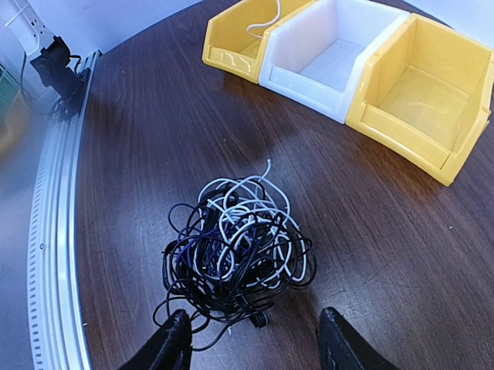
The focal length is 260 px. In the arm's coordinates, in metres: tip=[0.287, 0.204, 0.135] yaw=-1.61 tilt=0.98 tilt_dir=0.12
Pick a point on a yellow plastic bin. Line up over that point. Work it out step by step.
Yellow plastic bin: pixel (421, 103)
Spot straight below the gripper: (289, 324)
Gap right in the picture ≈ 0.183 m
Gap up in the picture ≈ 0.214 m
Picture right, in the arm's axes = (cos(yaw), sin(yaw)) = (cos(-1.61), sin(-1.61)) = (-0.039, -0.999)
Picture up, in the arm's axes = (-sin(yaw), cos(yaw)) = (0.999, -0.039)
Move = gap right × picture right + gap up × picture up = 0.183 × (-0.039, -0.999) + 0.214 × (0.999, -0.039) = (0.207, -0.191) m
Target = tip + move = (0.287, 0.204) + (0.207, -0.191) = (0.494, 0.013) m
Distance to move = √(0.207² + (-0.191)²) = 0.282 m
Lined up before the move (within 0.02 m)? 0.282 ≥ 0.02, so no
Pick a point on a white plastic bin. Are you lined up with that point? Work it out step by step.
White plastic bin: pixel (318, 53)
Spot straight below the gripper: (289, 324)
Gap right in the picture ≈ 0.075 m
Gap up in the picture ≈ 0.335 m
Picture right, in the arm's axes = (cos(yaw), sin(yaw)) = (cos(-1.61), sin(-1.61)) = (-0.039, -0.999)
Picture up, in the arm's axes = (-sin(yaw), cos(yaw)) = (0.999, -0.039)
Move = gap right × picture right + gap up × picture up = 0.075 × (-0.039, -0.999) + 0.335 × (0.999, -0.039) = (0.332, -0.088) m
Target = tip + move = (0.287, 0.204) + (0.332, -0.088) = (0.619, 0.116) m
Distance to move = √(0.332² + (-0.088)²) = 0.343 m
Lined up (within 0.02 m)? 0.343 ≥ 0.02, so no
